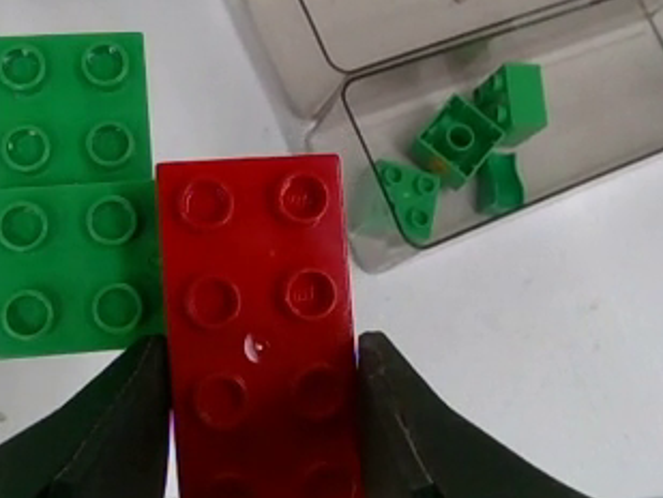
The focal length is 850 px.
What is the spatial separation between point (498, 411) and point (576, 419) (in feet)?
0.134

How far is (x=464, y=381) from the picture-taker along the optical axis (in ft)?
1.315

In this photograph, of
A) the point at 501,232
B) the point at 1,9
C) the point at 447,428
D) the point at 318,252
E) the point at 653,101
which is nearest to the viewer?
the point at 447,428

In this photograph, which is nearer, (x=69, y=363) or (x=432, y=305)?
(x=69, y=363)

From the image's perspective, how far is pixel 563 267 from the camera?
16.91 inches

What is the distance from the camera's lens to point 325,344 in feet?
0.465

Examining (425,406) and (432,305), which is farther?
(432,305)

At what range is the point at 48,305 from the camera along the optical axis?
0.490 feet

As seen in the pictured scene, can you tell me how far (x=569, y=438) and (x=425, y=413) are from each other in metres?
0.328

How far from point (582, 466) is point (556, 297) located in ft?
0.269

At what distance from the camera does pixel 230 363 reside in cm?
13.9

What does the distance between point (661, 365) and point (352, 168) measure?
19.4cm

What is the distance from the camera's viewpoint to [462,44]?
1.227 feet

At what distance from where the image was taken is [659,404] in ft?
1.404

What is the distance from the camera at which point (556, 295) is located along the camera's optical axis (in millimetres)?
425

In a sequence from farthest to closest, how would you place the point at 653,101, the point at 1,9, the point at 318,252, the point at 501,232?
the point at 653,101
the point at 501,232
the point at 1,9
the point at 318,252

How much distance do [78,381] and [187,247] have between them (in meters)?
0.233

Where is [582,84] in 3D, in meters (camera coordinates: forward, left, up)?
(0.458, -0.134, 0.088)

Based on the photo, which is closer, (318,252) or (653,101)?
(318,252)

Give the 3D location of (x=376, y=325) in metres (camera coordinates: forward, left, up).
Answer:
(0.394, -0.020, -0.035)

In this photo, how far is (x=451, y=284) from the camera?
0.410m

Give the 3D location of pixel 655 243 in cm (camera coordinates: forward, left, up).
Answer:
(44.9, -16.9, 0.3)
